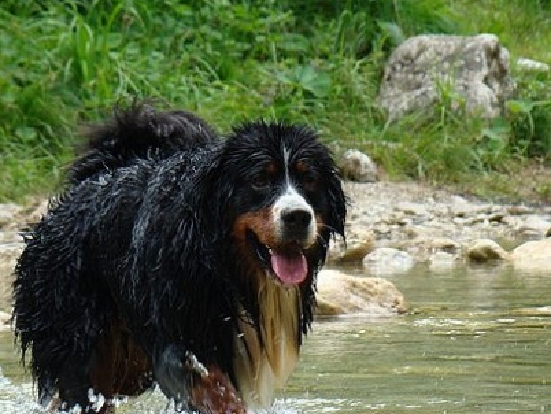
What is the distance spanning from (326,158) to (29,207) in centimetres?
713

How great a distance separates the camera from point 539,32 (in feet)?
56.6

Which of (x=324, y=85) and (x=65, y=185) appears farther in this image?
(x=324, y=85)

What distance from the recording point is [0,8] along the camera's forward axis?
1424cm

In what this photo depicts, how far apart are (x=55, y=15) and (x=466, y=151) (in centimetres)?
373

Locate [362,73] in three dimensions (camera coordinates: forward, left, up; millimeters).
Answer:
(14594, -766, 1176)

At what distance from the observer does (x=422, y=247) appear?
11266 mm

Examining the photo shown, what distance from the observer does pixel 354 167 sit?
42.7 feet

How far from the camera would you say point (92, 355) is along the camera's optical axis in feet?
19.0

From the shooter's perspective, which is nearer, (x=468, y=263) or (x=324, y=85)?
(x=468, y=263)

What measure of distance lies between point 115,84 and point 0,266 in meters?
4.02

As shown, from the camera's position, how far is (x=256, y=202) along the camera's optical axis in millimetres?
5084

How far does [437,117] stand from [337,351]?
7349 millimetres

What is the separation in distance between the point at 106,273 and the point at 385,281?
283cm

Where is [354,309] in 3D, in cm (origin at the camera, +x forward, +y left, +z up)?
(808, -39, -50)

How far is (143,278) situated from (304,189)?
0.62 metres

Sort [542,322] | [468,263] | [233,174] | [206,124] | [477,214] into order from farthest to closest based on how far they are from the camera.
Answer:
1. [477,214]
2. [468,263]
3. [542,322]
4. [206,124]
5. [233,174]

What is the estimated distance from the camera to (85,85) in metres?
13.2

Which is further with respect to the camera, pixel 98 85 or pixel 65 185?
pixel 98 85

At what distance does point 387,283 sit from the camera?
8235 mm

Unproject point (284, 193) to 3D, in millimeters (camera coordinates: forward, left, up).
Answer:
(5047, -27, 40)

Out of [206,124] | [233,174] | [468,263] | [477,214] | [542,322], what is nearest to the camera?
[233,174]

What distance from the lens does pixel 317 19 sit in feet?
50.0
